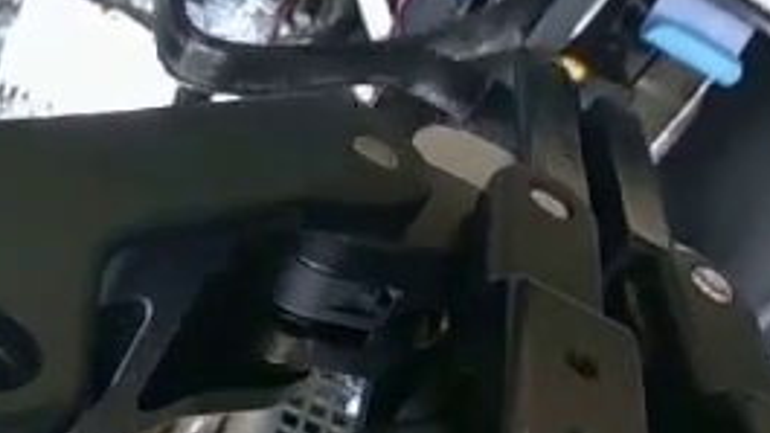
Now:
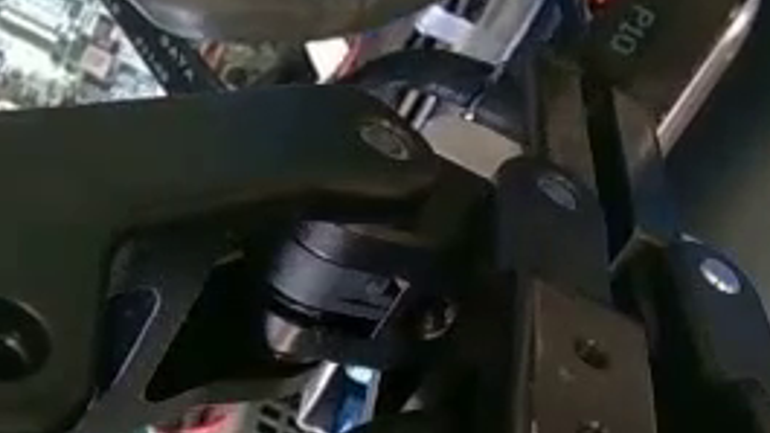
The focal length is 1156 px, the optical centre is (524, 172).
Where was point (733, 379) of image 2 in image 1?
on the gripper
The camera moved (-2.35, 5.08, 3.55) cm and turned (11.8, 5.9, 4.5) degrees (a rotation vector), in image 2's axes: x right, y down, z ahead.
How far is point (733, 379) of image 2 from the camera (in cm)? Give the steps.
In image 1: it moves with the camera, so can't triangulate
Estimated depth ~ 10.6 cm
